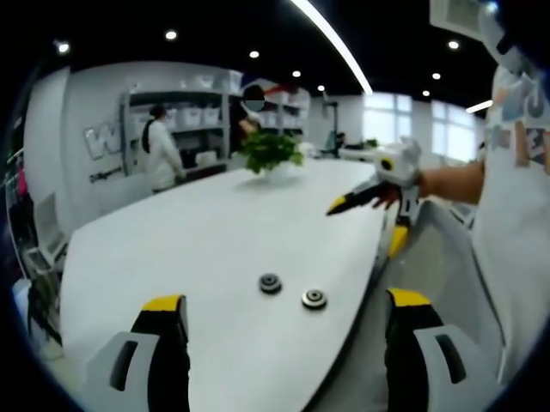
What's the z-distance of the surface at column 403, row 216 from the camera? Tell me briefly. The distance from the camera to the surface at column 403, row 216 is 0.264 metres.
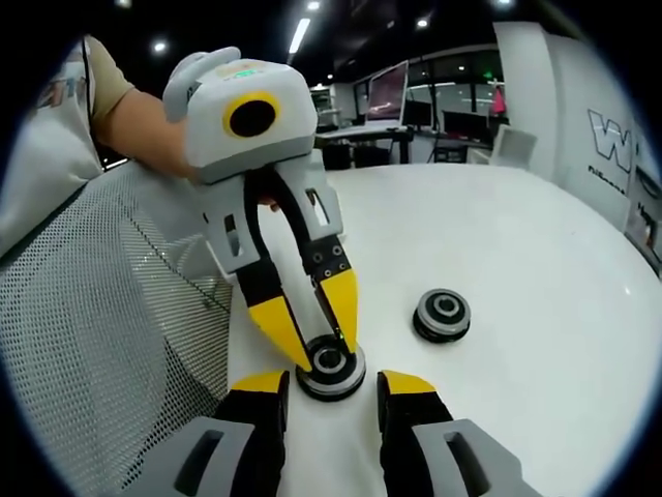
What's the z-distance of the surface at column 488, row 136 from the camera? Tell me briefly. The distance from the camera to the surface at column 488, row 136 is 1.558 metres.
